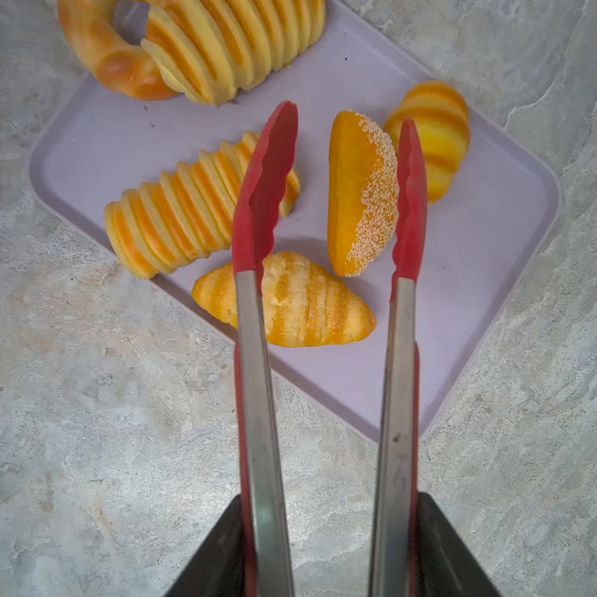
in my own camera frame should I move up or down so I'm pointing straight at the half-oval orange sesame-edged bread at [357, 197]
up

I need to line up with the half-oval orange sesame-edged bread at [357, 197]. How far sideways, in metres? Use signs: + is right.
0.022

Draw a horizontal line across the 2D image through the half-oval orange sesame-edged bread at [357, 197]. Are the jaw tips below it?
yes

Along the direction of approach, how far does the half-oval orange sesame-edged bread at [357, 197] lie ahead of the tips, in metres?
0.179

